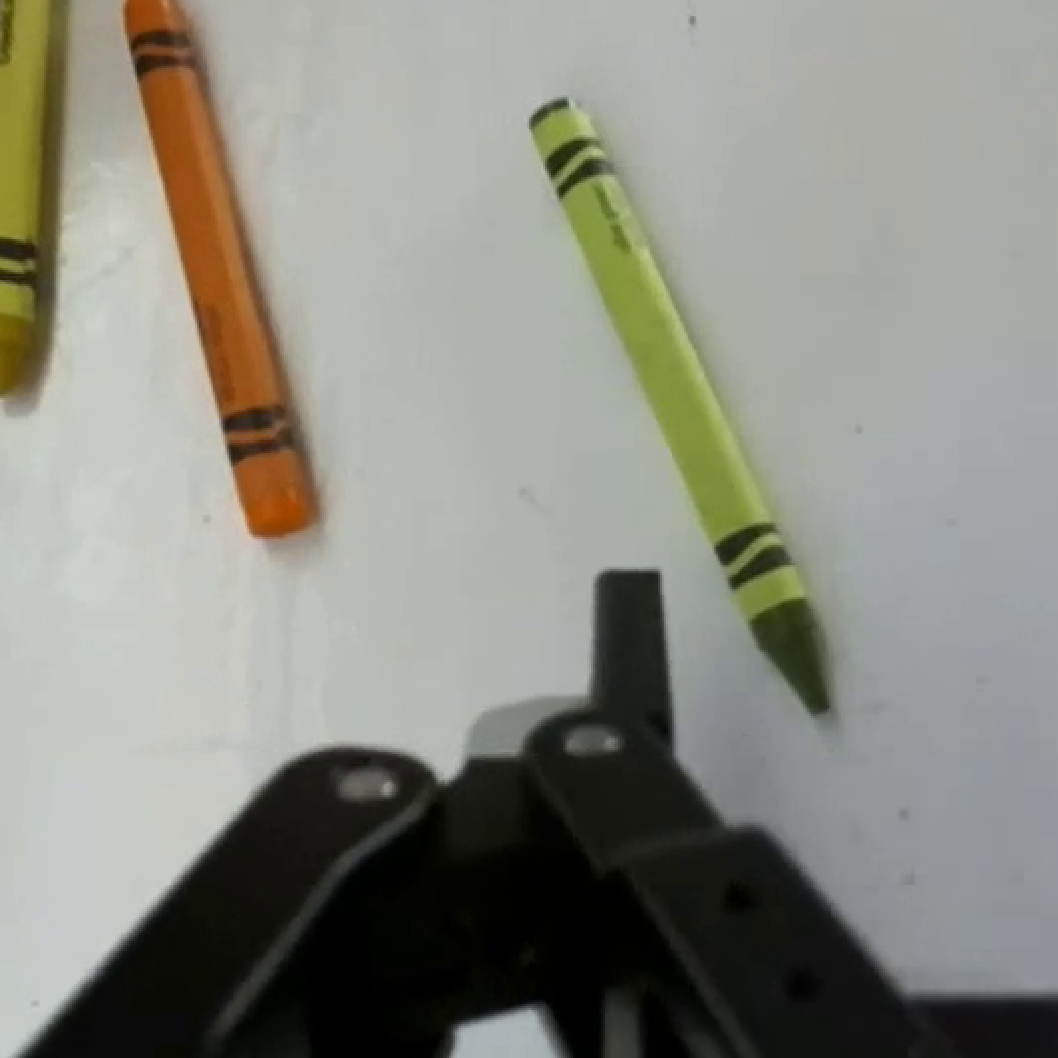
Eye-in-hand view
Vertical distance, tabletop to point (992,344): 0.000 m
